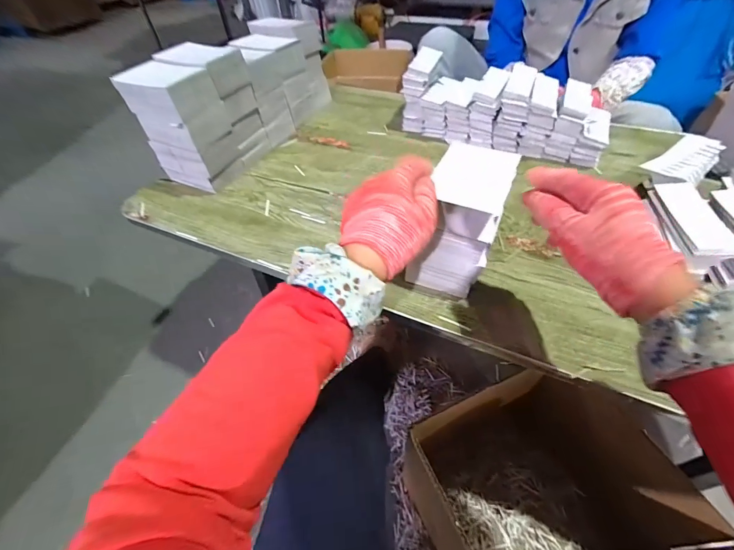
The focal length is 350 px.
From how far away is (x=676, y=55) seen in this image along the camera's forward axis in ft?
4.078

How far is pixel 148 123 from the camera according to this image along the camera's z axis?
1.758 ft

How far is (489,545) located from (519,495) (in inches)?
4.14

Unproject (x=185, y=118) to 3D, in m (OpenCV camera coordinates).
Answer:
(-0.266, -0.230, 0.511)

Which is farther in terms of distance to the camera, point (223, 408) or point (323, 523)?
point (323, 523)

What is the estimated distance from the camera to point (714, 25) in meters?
1.141

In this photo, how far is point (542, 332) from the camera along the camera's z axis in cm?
39.5

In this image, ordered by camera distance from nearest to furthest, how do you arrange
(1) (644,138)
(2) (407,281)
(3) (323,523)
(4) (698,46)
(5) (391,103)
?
(3) (323,523) → (2) (407,281) → (1) (644,138) → (5) (391,103) → (4) (698,46)

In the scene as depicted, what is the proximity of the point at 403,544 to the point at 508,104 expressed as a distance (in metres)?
0.820

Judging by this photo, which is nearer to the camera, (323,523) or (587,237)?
(587,237)

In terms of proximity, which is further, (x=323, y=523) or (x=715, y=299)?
(x=323, y=523)

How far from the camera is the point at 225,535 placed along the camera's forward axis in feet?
0.717

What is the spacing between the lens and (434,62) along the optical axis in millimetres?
674

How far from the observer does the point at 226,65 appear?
54.4 centimetres

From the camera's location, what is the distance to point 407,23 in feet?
7.674

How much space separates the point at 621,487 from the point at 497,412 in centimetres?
27.3

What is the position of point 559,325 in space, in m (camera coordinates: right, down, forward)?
(0.222, 0.058, 0.402)

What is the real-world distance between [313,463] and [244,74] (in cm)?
59.6

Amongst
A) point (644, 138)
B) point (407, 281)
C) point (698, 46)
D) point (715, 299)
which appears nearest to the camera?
point (715, 299)

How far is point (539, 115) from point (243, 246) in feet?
1.699

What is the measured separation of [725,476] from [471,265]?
0.246m

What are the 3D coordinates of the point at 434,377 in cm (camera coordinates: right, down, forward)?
(16.7, 25.5, 86.6)

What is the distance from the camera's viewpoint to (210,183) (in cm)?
59.1
